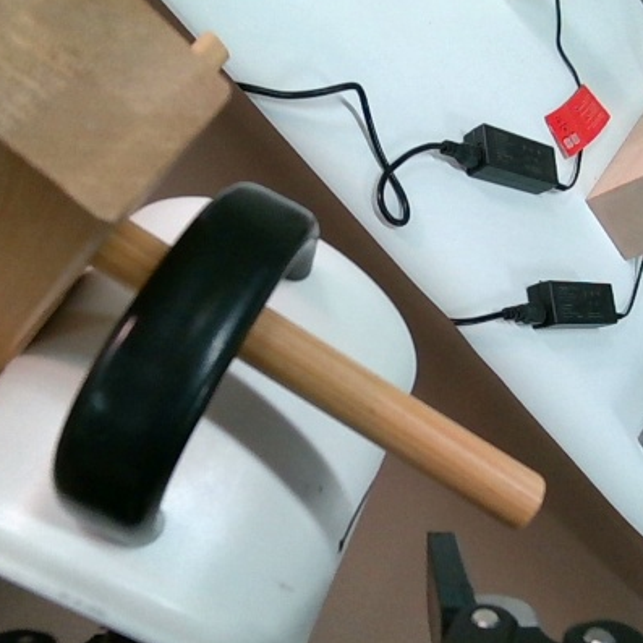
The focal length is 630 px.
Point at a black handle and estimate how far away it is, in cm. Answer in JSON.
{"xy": [157, 371], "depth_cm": 8.4}
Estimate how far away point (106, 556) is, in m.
0.10
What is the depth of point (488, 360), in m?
0.58
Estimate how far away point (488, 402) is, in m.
0.57
